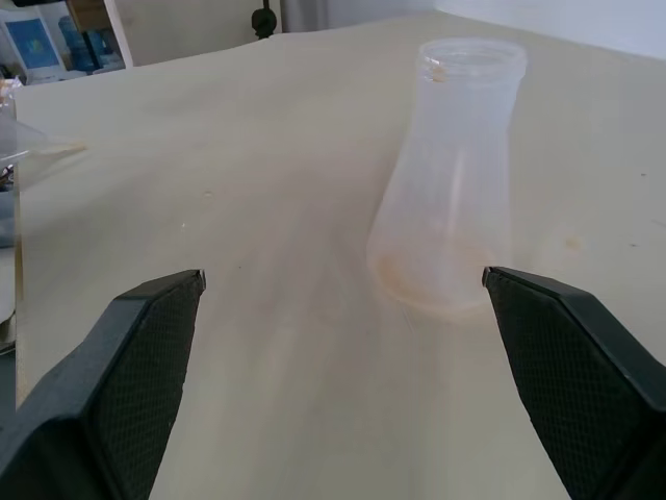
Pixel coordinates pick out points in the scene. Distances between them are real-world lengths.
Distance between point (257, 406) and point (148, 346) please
Approx. 0.131 m.
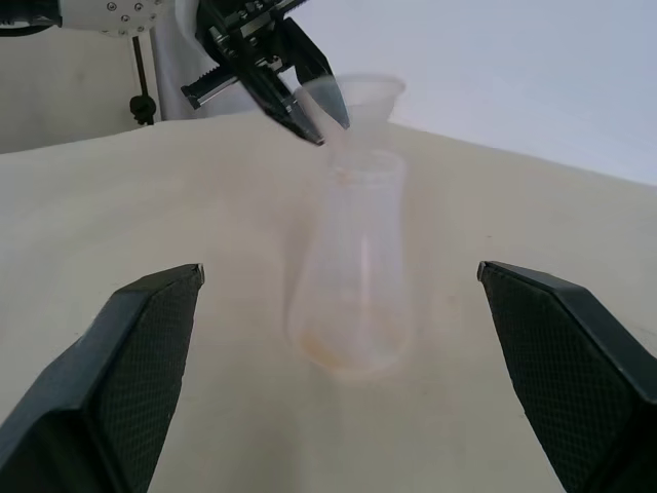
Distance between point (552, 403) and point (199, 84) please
Approx. 0.254 m.
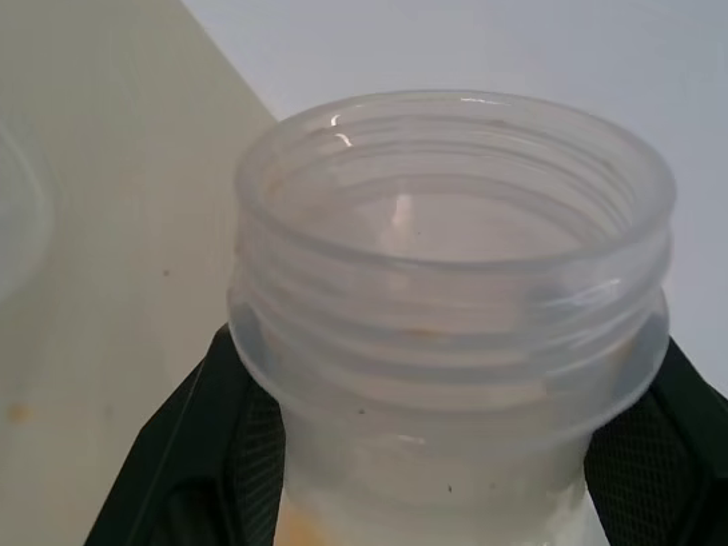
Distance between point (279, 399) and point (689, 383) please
Approx. 0.053 m.
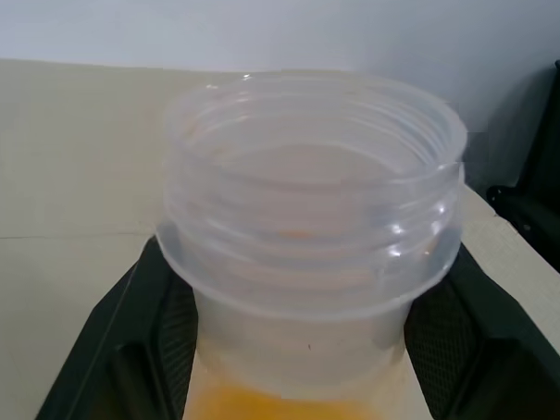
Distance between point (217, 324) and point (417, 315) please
Approx. 0.040 m.
